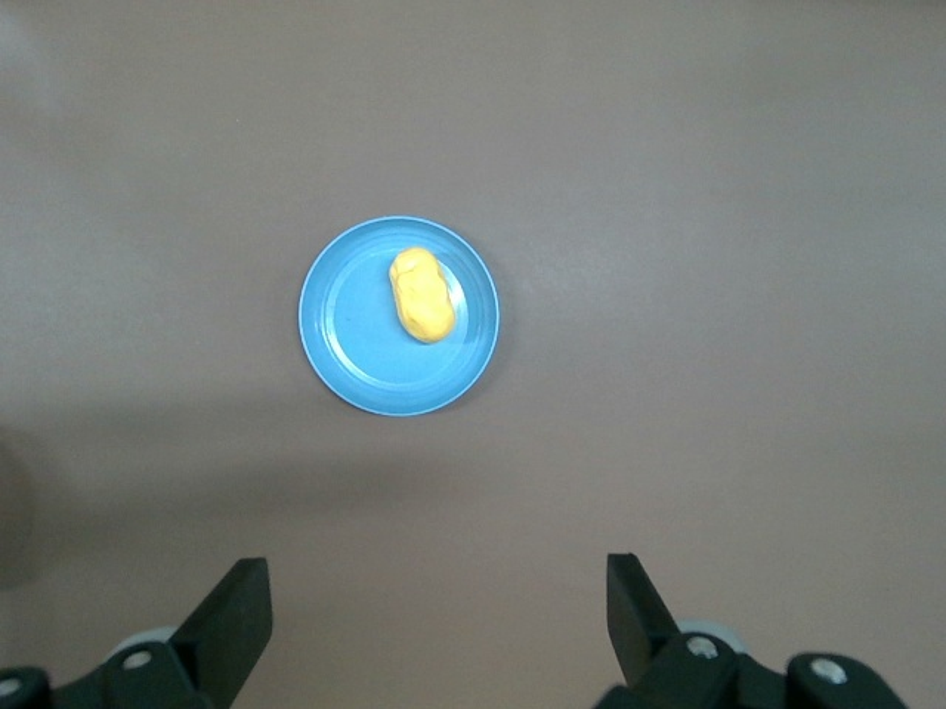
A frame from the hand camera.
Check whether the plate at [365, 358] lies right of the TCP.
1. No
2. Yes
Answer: 1
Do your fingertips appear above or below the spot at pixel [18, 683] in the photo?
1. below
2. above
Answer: 2
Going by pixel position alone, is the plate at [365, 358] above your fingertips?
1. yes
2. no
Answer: 1
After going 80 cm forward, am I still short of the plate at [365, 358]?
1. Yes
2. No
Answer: 2
